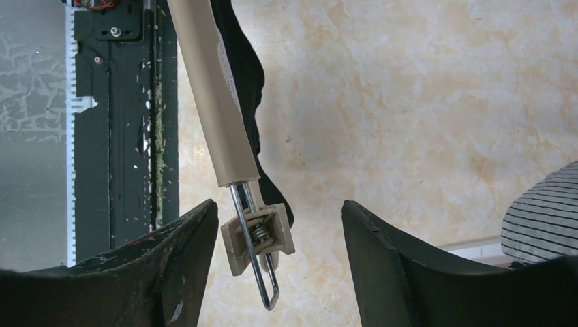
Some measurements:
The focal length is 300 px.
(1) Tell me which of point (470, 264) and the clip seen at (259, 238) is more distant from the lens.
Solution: the clip seen at (259, 238)
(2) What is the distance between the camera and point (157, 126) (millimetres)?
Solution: 450 millimetres
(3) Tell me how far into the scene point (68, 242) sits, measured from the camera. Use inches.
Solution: 17.2 inches
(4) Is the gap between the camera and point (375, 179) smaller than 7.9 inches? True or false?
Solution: false
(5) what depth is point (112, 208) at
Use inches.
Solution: 17.3 inches
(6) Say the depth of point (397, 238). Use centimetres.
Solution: 9.4 centimetres
